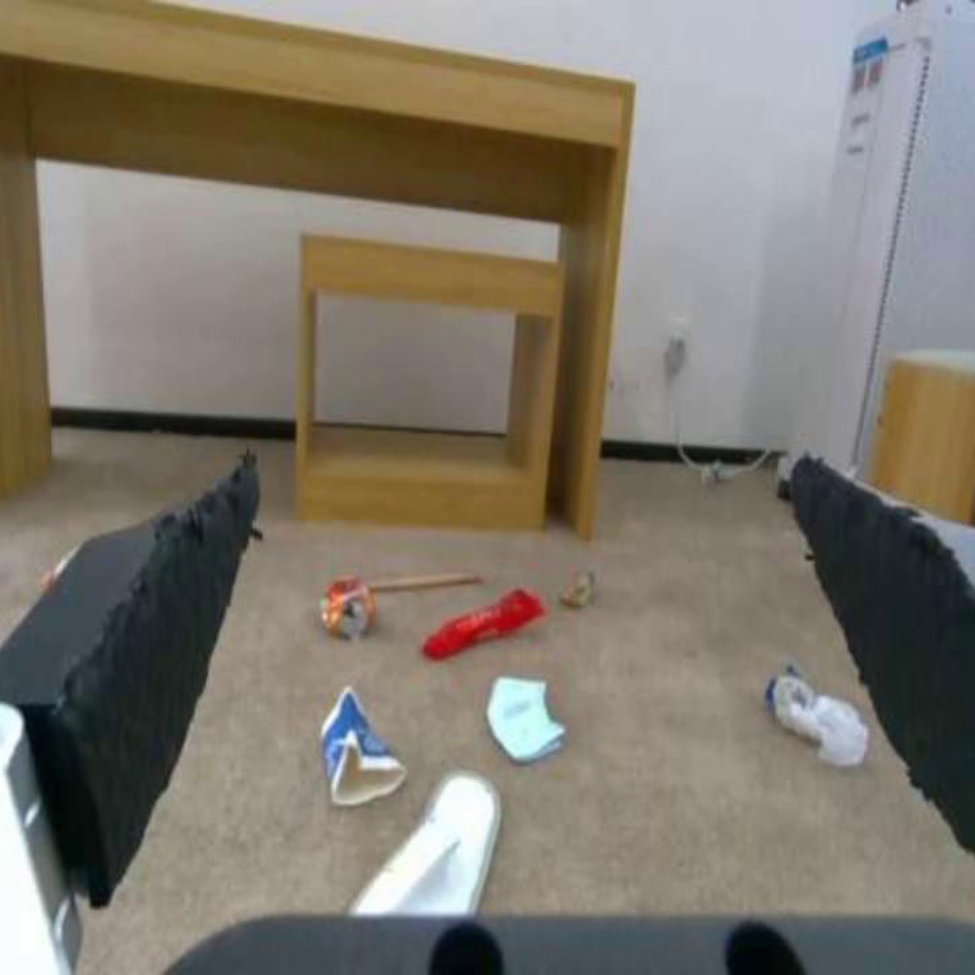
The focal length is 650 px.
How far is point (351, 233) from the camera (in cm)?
194.1
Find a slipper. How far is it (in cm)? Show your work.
Position in the image: (435, 875)
Edges: (408, 839), (481, 892)
Span in pixels = √((481 - 408)² + (892 - 839)²) = 90 px
True span ≈ 8.9 cm
Distance = focal length × true span / span in pixels = 650 × 8.9 / 90 = 64.3 cm
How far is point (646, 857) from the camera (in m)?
0.74
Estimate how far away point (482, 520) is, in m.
1.53
